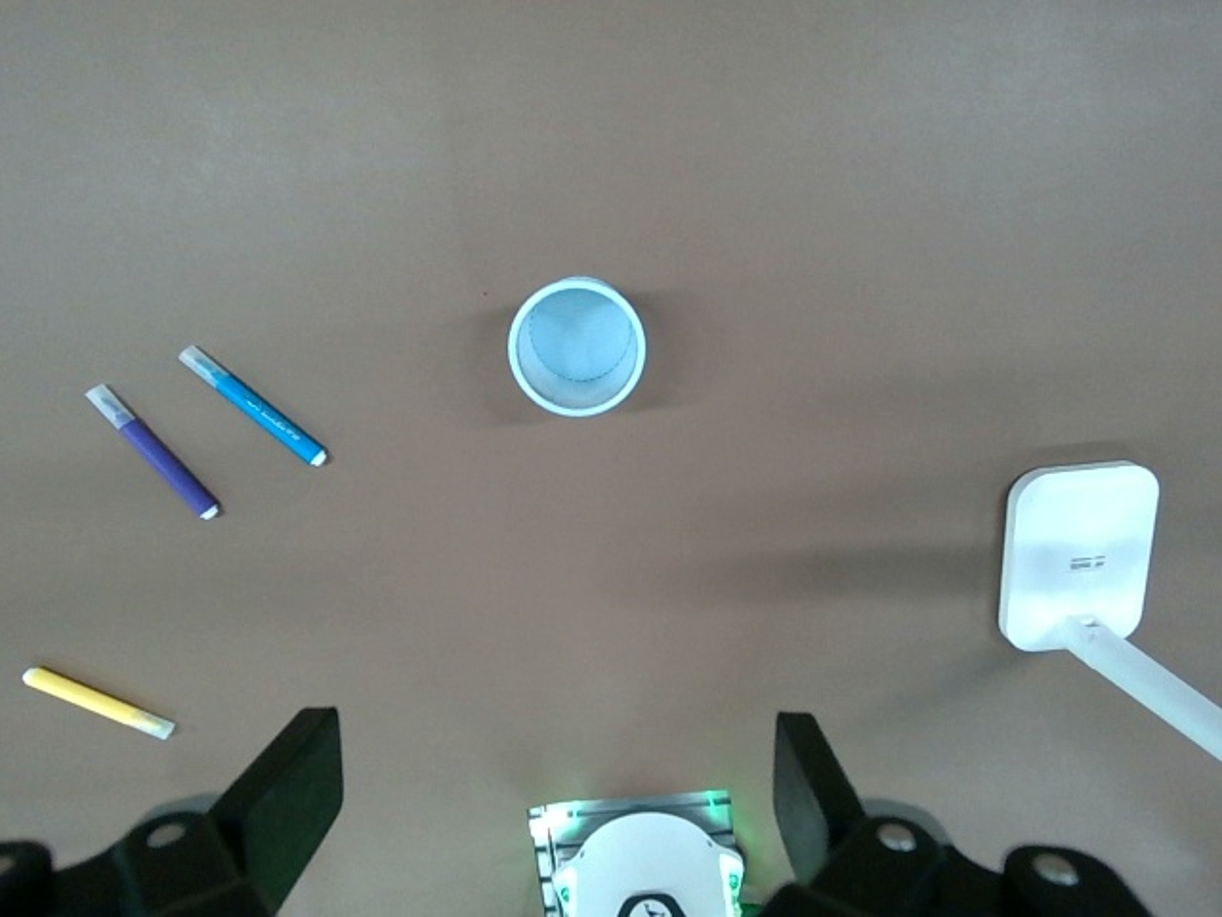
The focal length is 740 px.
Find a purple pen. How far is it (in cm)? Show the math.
Position in the image: (117, 411)
Edge pixels: (94, 387), (215, 515)
Apparent size = √((215 - 94)² + (515 - 387)²) = 176 px
Actual size ≈ 13.5 cm
Depth = focal length · actual size / apparent size = 740 · 13.5 / 176 = 56.8 cm
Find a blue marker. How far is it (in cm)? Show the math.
Position in the image: (197, 362)
Edge pixels: (184, 349), (324, 462)
Apparent size = √((324 - 184)² + (462 - 349)²) = 180 px
Actual size ≈ 13.7 cm
Depth = focal length · actual size / apparent size = 740 · 13.7 / 180 = 56.3 cm
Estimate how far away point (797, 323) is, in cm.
57.8
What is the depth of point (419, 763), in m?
0.699
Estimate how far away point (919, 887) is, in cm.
9.5
